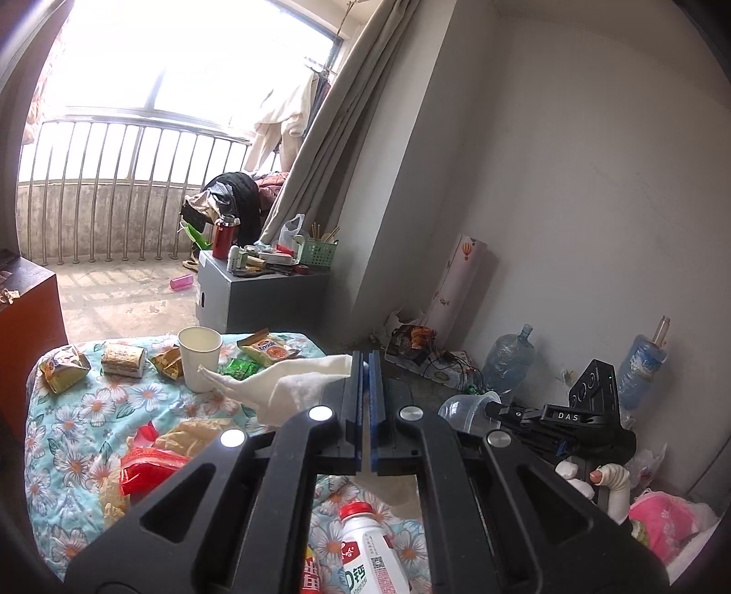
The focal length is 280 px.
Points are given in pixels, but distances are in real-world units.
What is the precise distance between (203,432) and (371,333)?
1.543 metres

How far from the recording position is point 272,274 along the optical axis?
1169 mm

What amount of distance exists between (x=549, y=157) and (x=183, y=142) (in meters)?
2.540

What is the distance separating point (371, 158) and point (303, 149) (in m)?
0.364

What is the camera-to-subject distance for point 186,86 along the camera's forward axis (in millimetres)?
1406

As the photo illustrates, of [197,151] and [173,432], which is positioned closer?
[173,432]

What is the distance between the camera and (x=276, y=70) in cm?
169.2

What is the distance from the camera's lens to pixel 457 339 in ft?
5.910

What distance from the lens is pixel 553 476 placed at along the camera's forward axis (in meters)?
0.049

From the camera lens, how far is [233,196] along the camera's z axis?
136.2 cm

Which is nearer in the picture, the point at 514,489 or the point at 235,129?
the point at 514,489

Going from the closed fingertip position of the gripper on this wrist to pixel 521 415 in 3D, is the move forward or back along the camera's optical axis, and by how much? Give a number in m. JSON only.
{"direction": "forward", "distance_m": 0.118}

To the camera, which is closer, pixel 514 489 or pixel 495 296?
pixel 514 489

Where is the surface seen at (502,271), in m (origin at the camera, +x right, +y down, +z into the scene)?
(0.835, -0.122, 1.595)

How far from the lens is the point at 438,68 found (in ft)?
3.686

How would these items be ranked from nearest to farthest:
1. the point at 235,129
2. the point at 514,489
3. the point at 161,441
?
the point at 514,489, the point at 161,441, the point at 235,129

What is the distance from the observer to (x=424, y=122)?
1.252 metres

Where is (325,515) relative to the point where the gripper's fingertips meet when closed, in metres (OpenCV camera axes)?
(-0.052, 0.243, 0.131)

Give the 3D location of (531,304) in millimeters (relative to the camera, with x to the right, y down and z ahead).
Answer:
(994, 83, 1498)

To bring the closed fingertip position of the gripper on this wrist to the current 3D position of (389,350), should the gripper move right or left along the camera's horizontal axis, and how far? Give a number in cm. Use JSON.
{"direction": "right", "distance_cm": 11.9}

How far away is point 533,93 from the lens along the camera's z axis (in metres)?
1.287

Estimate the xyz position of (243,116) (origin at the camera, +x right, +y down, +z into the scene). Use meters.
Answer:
(-1.033, -1.445, 1.837)

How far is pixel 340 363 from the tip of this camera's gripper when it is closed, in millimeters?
23

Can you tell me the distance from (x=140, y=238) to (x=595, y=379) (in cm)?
251.4

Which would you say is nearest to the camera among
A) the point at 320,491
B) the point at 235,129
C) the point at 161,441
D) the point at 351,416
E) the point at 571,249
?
the point at 351,416

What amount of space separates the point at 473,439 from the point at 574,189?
181.6 centimetres

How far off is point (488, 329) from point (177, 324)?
6.000ft
